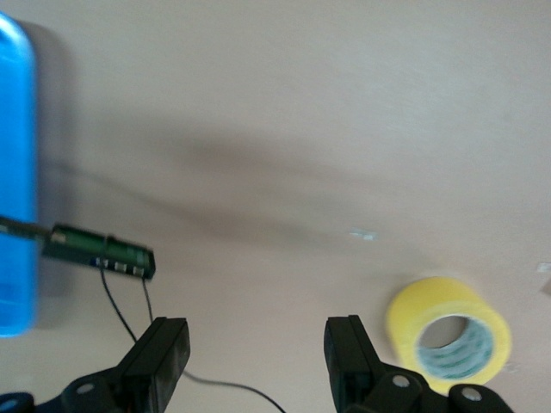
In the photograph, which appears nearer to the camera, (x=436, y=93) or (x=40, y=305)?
(x=436, y=93)

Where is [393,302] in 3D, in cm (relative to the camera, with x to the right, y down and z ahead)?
(13.0, 10.4, 37.6)

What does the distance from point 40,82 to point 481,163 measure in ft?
1.44

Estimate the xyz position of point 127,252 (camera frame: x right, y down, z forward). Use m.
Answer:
(-0.127, 0.036, 0.281)

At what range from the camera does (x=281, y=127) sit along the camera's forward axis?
1.070 feet

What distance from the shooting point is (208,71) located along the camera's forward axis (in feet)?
1.03

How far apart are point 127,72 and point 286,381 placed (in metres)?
0.39

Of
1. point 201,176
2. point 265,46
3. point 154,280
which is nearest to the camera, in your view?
point 265,46

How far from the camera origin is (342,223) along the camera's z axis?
0.35 metres

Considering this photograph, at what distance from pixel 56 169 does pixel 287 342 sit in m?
0.32

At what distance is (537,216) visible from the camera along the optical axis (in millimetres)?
341

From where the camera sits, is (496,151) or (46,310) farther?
(46,310)

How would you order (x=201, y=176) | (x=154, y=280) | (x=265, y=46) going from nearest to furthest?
1. (x=265, y=46)
2. (x=201, y=176)
3. (x=154, y=280)

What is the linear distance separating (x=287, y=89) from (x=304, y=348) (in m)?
0.29

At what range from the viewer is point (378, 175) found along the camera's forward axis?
336mm

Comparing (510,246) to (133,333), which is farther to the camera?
(133,333)

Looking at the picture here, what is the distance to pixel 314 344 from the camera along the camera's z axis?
396mm

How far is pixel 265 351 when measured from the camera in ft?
1.31

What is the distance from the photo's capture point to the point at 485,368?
356 mm

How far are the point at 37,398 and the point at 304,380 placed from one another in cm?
35.0

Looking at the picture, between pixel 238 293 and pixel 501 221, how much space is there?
29.2cm

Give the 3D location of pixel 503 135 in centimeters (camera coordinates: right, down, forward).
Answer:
(21.8, -7.2, 32.0)

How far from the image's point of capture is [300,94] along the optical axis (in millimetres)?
317
